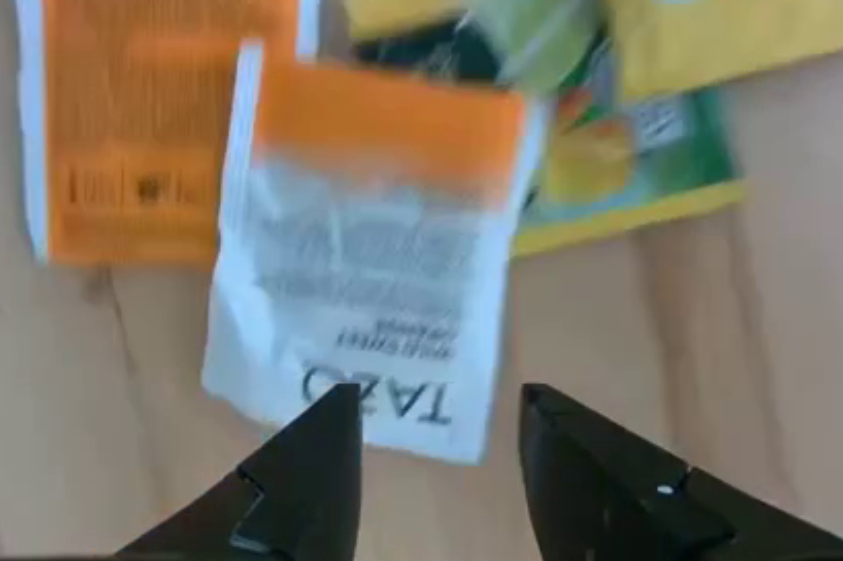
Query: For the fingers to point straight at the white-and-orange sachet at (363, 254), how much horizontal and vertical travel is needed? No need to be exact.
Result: 16 millimetres to the left, 17 millimetres up.
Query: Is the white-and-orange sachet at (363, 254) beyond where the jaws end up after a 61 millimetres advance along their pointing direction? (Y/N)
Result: N.
